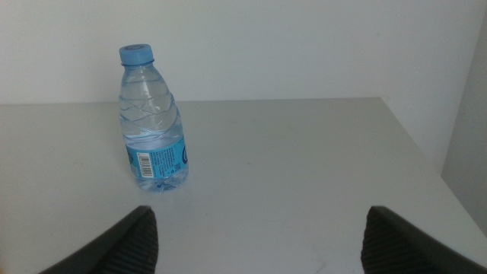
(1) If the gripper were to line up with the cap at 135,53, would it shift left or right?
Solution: left
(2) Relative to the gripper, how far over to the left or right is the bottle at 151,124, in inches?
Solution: left 4.1 inches
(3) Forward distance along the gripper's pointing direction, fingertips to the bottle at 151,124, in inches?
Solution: approx. 9.7 inches
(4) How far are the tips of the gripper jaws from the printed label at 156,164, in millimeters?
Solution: approx. 284 millimeters
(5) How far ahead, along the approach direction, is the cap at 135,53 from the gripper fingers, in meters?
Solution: approx. 0.239 meters
